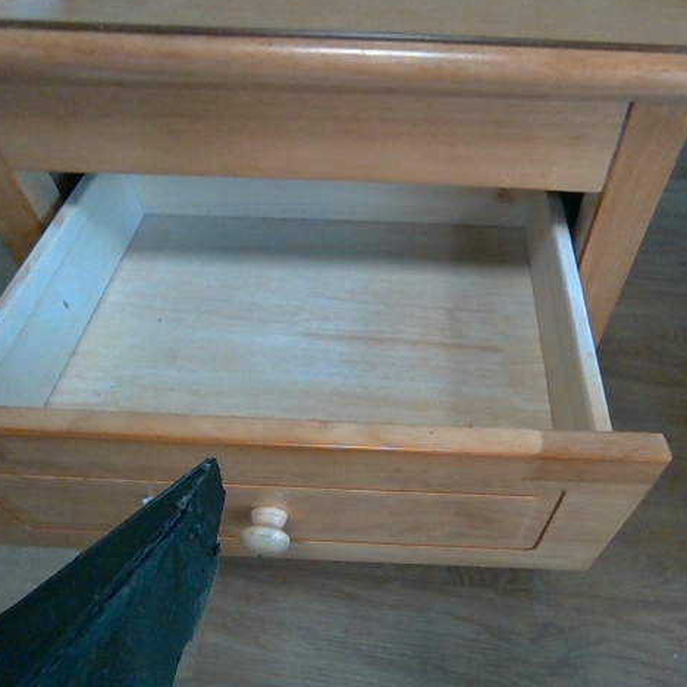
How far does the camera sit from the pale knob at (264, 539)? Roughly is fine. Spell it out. twenty-eight centimetres
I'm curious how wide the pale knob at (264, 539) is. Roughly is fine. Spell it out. two centimetres
